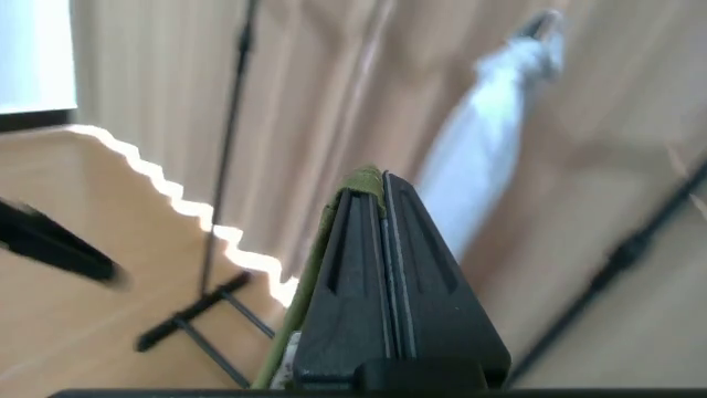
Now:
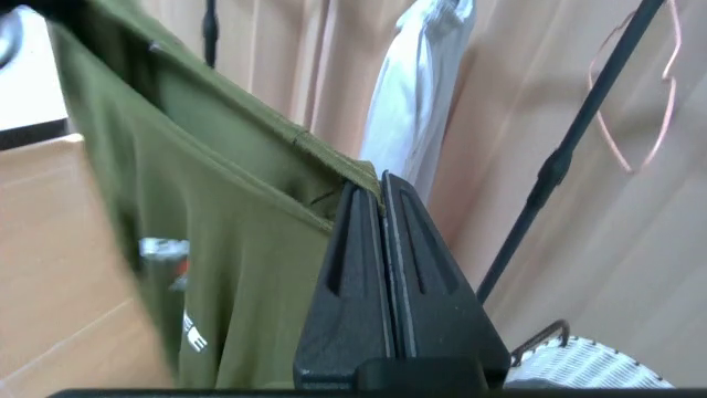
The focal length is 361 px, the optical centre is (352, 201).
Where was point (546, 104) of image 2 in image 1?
[599, 167]
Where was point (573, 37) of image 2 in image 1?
[642, 100]
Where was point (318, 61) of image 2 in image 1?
[353, 87]
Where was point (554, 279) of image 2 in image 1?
[581, 353]
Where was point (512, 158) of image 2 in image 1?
[552, 218]
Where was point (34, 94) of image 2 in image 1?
[44, 80]
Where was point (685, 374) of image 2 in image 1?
out of view
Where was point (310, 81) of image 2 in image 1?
[341, 106]
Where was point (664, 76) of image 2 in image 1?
out of view
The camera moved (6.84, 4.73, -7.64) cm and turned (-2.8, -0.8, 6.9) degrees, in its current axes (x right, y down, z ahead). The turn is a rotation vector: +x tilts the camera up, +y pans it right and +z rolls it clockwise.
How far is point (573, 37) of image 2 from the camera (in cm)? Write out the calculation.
In image 1: (642, 100)
Lens distortion: small
Without the rotation = (642, 100) rotated by (2.8, 0.8, -6.9) degrees = (640, 44)
Shift in x = 640 − 573 = 67 px
Pixels from centre = 640 − 352 = 288 px
Depth = (focal length × move right − pixels from centre × move ahead) / shift = (361 × 6.84 − 288 × (-7.64)) / 67 = (2469.24 − (-2200.32)) / 67 = 4669.56 / 67 = 69.7 cm
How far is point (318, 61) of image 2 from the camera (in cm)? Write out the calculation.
In image 1: (353, 87)
Lens distortion: small
Without the rotation = (353, 87) rotated by (2.8, 0.8, -6.9) degrees = (343, 68)
Shift in x = 343 − 318 = 25 px
Pixels from centre = 343 − 352 = -9 px
Depth = (focal length × move right − pixels from centre × move ahead) / shift = (361 × 6.84 − (-9) × (-7.64)) / 25 = (2469.24 − 68.76) / 25 = 2400.48 / 25 = 96.0 cm
